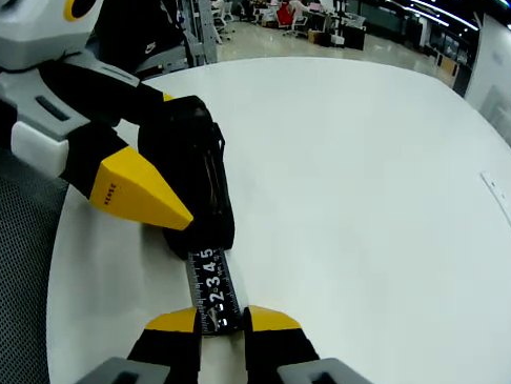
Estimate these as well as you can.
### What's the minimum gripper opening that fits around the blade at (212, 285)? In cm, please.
2.5

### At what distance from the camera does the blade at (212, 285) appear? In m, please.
0.121

